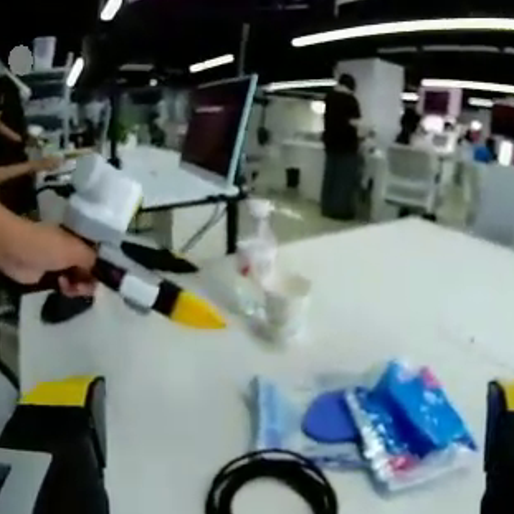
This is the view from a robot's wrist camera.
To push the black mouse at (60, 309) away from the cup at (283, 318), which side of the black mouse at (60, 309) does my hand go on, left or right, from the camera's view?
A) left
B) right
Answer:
B
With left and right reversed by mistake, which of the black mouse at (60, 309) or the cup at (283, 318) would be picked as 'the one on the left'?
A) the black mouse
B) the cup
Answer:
B
